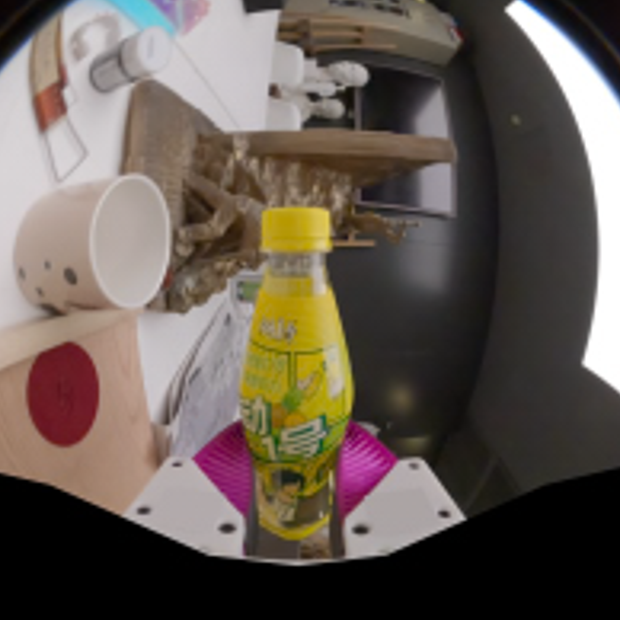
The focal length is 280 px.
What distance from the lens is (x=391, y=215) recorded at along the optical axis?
223.0 centimetres

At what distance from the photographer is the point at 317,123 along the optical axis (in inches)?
80.15

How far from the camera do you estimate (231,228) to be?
12.39 inches

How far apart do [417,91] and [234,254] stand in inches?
109.27

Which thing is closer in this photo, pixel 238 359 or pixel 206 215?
pixel 206 215

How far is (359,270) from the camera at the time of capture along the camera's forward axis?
92.64 inches

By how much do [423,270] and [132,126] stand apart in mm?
2479

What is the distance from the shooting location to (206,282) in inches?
12.07

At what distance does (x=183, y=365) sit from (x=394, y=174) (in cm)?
50.5

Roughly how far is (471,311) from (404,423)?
1373mm

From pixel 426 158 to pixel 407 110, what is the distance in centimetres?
237.3

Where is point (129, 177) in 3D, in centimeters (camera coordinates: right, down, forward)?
(-10.2, -7.7, 12.1)

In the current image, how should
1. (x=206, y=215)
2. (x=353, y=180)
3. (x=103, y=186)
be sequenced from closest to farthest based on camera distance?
(x=103, y=186) < (x=206, y=215) < (x=353, y=180)

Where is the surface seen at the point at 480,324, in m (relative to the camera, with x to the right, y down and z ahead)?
(1.758, 0.142, 2.478)

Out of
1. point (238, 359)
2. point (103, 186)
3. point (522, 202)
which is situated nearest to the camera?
point (103, 186)

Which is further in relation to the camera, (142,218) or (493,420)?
(493,420)

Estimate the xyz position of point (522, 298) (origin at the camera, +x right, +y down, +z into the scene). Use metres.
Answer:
(1.908, -0.104, 1.949)

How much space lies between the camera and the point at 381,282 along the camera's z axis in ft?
7.809

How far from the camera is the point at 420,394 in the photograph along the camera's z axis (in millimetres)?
2656

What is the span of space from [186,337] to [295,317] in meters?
0.371

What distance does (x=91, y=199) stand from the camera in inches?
3.97

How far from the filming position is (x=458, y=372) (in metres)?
2.604

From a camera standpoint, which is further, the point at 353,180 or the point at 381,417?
the point at 381,417
